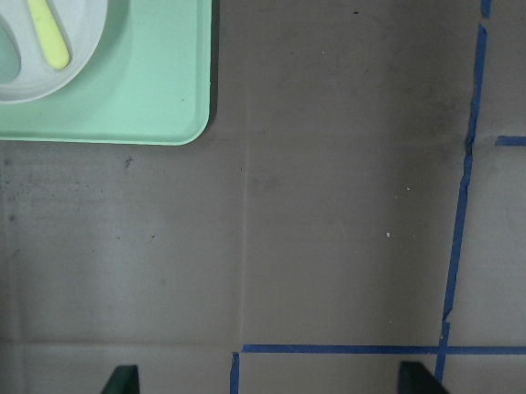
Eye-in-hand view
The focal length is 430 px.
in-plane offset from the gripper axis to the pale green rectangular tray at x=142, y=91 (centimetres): left 10.6, up 15.9
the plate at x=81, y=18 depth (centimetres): 40.5
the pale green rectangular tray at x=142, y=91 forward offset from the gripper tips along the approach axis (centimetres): 27.7
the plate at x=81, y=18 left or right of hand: left
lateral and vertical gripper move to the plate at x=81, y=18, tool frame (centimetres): left 16.1, up 22.5
